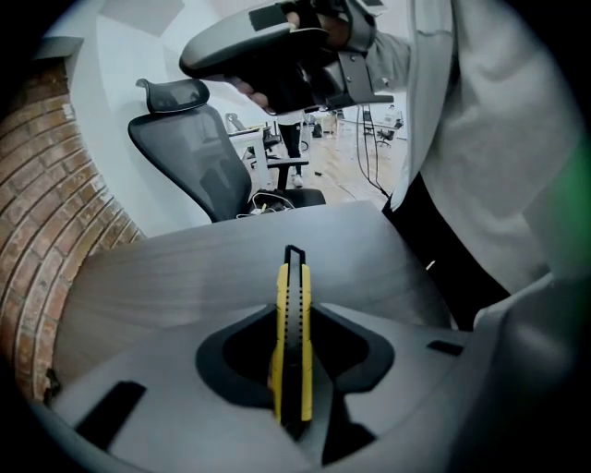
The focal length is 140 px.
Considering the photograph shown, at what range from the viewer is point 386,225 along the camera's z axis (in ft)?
0.61

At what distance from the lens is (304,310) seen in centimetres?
9.7

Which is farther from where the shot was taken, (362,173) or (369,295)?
(362,173)

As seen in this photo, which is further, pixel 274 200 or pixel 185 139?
pixel 274 200

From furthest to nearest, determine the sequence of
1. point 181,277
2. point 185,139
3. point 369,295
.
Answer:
1. point 185,139
2. point 181,277
3. point 369,295

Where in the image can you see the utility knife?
(292, 276)

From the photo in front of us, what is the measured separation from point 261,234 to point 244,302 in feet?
0.31

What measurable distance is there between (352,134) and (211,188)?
10.629 ft

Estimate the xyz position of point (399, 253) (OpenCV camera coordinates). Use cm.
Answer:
(13.4, 2.2, 15.1)

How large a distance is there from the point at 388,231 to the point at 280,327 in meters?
0.18

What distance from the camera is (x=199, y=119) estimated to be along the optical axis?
0.42m

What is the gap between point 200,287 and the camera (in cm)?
13.8

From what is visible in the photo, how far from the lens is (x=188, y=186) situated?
0.40 meters

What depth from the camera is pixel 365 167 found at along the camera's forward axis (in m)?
2.08

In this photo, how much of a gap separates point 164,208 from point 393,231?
70.0cm

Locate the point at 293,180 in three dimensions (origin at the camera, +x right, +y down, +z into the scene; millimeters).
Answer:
(-8, -768, 1840)

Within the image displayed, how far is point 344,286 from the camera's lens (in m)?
0.13

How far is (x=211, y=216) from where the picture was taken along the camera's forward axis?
0.49 metres
